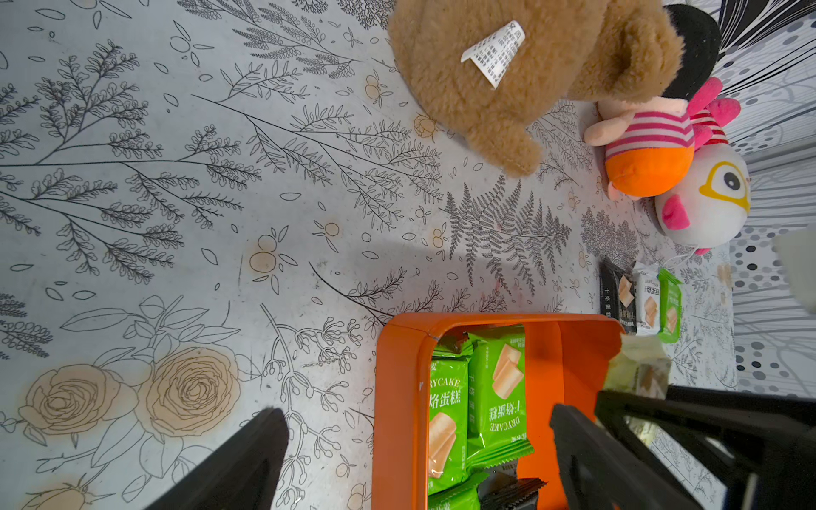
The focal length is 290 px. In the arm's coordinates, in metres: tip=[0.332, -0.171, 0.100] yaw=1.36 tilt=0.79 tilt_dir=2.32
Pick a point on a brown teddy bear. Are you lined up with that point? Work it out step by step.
Brown teddy bear: pixel (607, 66)
Spot straight below the gripper: (337, 367)
Error right in the picture ≈ 0.186 m
Error up in the picture ≈ 0.210 m
Picture right, in the arm's axes = (cos(yaw), sin(yaw)) = (cos(1.36), sin(1.36)) = (0.209, 0.978)
Picture up, in the arm's axes = (-sin(yaw), cos(yaw)) = (-0.978, 0.209)
Move = error right × picture right + error up × picture up = 0.186 × (0.209, 0.978) + 0.210 × (-0.978, 0.209) = (-0.167, 0.226) m
Goal = tip + move = (0.332, -0.171) + (-0.167, 0.226) = (0.165, 0.055) m
Distance to move = √((-0.167)² + 0.226²) = 0.281 m
Lined up (within 0.02 m)? 0.281 ≥ 0.02, so no
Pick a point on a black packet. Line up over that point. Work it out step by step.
Black packet: pixel (619, 307)
Spot straight below the gripper: (337, 367)
Error right in the picture ≈ 0.286 m
Error up in the picture ≈ 0.031 m
Picture right, in the arm's axes = (cos(yaw), sin(yaw)) = (cos(1.36), sin(1.36)) = (0.209, 0.978)
Picture up, in the arm's axes = (-sin(yaw), cos(yaw)) = (-0.978, 0.209)
Move = error right × picture right + error up × picture up = 0.286 × (0.209, 0.978) + 0.031 × (-0.978, 0.209) = (0.029, 0.286) m
Goal = tip + move = (0.332, -0.171) + (0.029, 0.286) = (0.361, 0.115) m
Distance to move = √(0.029² + 0.286²) = 0.287 m
Already lined up (within 0.02 m)? 0.287 ≥ 0.02, so no
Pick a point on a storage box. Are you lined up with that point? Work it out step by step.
Storage box: pixel (573, 344)
Spot straight below the gripper: (337, 367)
Error right in the picture ≈ 0.208 m
Error up in the picture ≈ 0.000 m
Picture right, in the arm's axes = (cos(yaw), sin(yaw)) = (cos(1.36), sin(1.36)) = (0.209, 0.978)
Picture up, in the arm's axes = (-sin(yaw), cos(yaw)) = (-0.978, 0.209)
Move = error right × picture right + error up × picture up = 0.208 × (0.209, 0.978) + 0.000 × (-0.978, 0.209) = (0.043, 0.203) m
Goal = tip + move = (0.332, -0.171) + (0.043, 0.203) = (0.375, 0.032) m
Distance to move = √(0.043² + 0.203²) = 0.208 m
Lined up (within 0.02 m)? 0.208 ≥ 0.02, so no
